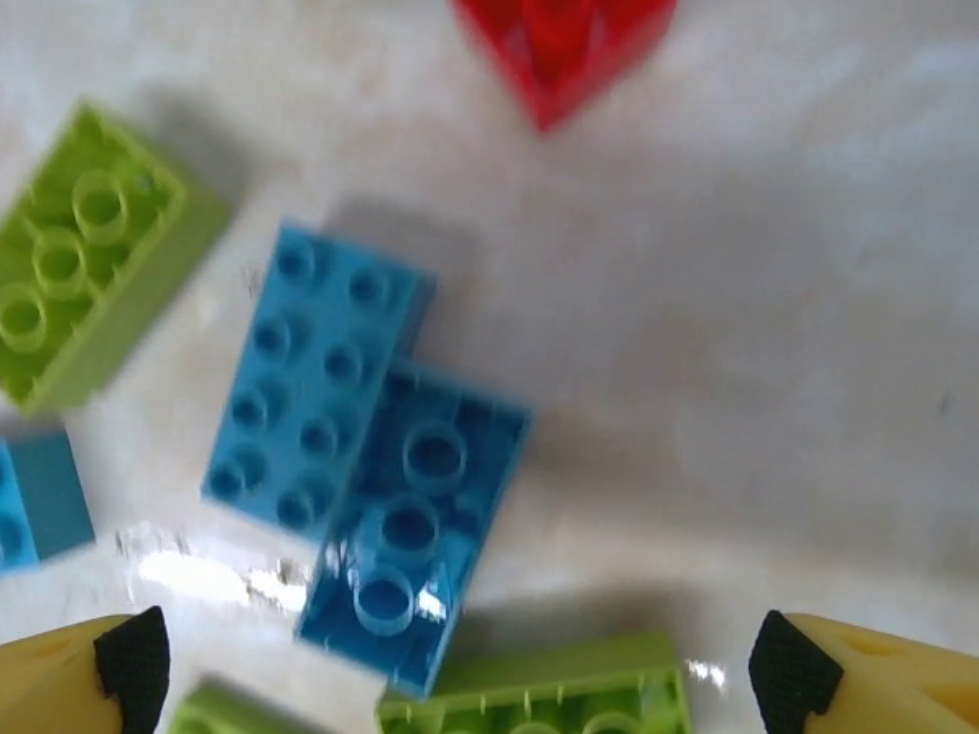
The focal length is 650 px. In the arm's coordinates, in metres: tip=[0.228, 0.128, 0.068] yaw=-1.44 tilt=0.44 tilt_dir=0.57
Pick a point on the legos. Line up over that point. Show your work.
Legos: at (318, 382)
Spot straight below the gripper: (504, 538)
Error right in the picture ≈ -0.037 m
Error up in the picture ≈ 0.037 m
Picture right, in the arm's axes = (cos(yaw), sin(yaw)) = (cos(-1.44), sin(-1.44)) = (0.130, -0.991)
Picture up, in the arm's axes = (-sin(yaw), cos(yaw)) = (0.991, 0.130)
Move = error right · picture right + error up · picture up = -0.037 · (0.130, -0.991) + 0.037 · (0.991, 0.130) = (0.032, 0.041) m
Goal = tip + move = (0.228, 0.128) + (0.032, 0.041) = (0.260, 0.169) m
Distance to move = √(0.032² + 0.041²) = 0.052 m
Already lined up (within 0.02 m)? 0.052 ≥ 0.02, so no
